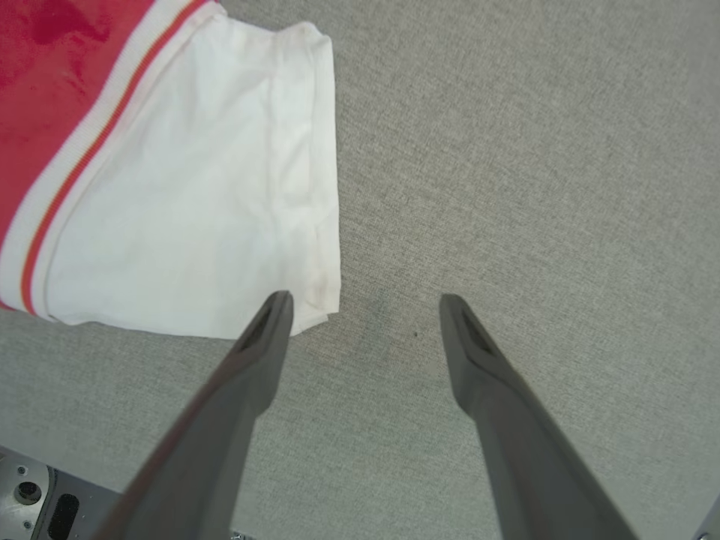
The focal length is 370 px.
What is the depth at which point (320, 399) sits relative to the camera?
179 millimetres

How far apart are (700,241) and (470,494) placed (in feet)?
0.613

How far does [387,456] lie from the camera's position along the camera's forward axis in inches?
7.43

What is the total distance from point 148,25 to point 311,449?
0.198m

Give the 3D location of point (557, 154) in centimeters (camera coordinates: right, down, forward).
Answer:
(9.5, -5.5, 17.7)

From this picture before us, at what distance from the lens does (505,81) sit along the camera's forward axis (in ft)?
0.555

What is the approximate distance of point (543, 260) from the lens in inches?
7.16

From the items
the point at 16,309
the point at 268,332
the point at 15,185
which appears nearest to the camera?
the point at 268,332

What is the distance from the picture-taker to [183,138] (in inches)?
5.65

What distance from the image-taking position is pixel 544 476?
0.194ft

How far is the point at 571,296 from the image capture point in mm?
187

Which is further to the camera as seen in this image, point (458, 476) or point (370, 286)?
point (458, 476)

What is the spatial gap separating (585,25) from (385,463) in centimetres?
23.8

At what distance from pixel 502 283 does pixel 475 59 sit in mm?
104

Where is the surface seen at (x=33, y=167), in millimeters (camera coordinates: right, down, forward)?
(-125, -39, 134)

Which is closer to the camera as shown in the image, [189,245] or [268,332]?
[268,332]

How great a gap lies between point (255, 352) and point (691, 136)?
24.3 centimetres

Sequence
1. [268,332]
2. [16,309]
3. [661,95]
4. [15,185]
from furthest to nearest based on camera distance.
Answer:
[661,95] > [16,309] > [15,185] > [268,332]

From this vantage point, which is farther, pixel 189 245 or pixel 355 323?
pixel 355 323

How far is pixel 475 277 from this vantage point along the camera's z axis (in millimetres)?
177

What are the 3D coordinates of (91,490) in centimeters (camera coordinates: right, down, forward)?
(-13.9, 11.4, 18.1)

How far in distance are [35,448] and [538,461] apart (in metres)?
0.230

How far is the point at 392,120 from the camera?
0.533 ft
